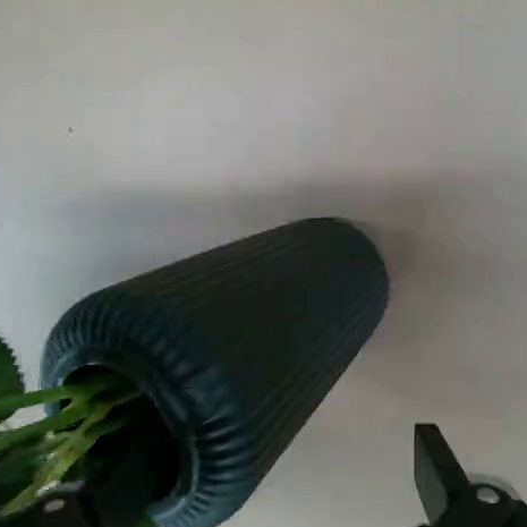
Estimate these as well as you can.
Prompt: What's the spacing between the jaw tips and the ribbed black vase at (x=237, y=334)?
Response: About 4 centimetres.

